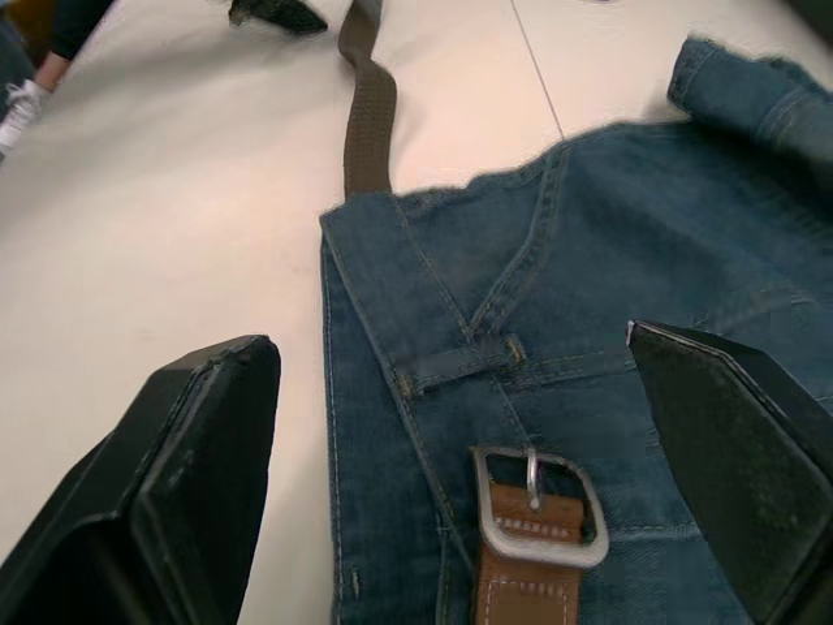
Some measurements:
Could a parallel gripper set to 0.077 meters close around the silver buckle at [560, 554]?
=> Yes.
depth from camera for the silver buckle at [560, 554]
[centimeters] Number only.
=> 14.6
